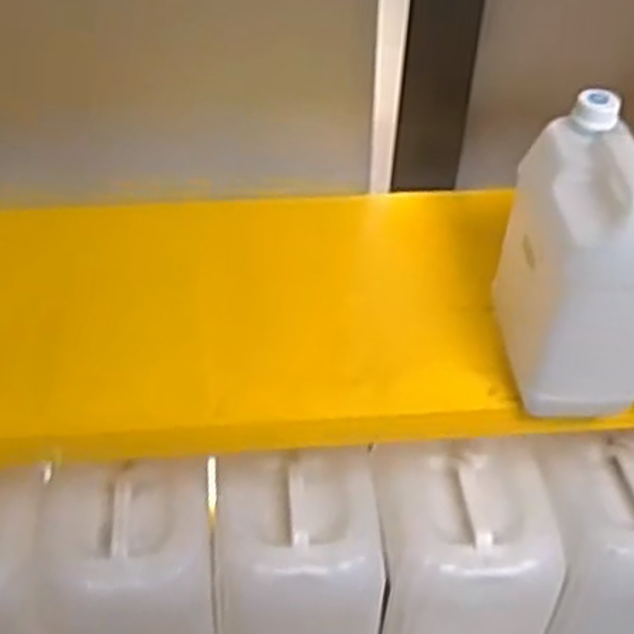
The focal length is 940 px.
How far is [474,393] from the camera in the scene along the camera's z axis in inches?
41.36

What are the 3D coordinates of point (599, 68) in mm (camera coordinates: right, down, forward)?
(398, -352, 1342)

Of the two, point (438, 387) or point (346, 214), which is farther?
point (346, 214)

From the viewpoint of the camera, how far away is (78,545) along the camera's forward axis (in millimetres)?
1219

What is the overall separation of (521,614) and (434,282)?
45.8cm

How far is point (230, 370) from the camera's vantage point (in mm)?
1063

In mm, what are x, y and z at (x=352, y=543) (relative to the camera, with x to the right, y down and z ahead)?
(44, 287, 1216)

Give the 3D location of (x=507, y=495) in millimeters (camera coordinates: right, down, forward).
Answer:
(253, 238, 1291)

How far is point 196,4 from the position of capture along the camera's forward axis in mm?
1407

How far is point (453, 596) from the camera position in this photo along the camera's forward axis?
1234mm

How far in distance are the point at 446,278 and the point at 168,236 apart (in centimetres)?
38.1

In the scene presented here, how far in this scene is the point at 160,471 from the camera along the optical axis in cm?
132.7

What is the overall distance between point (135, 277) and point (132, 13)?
0.445 meters

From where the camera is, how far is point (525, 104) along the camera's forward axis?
134.6 centimetres

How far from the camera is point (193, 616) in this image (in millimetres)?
1290

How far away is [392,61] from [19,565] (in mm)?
817

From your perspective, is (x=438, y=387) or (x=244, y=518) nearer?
(x=438, y=387)

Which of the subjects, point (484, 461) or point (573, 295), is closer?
point (573, 295)

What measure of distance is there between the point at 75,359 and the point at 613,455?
0.760m

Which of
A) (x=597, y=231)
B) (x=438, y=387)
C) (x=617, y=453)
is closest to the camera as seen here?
(x=597, y=231)

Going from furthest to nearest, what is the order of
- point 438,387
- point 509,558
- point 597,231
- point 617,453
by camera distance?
point 617,453, point 509,558, point 438,387, point 597,231

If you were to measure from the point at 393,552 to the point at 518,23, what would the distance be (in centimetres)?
72.6

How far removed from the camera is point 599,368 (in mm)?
984
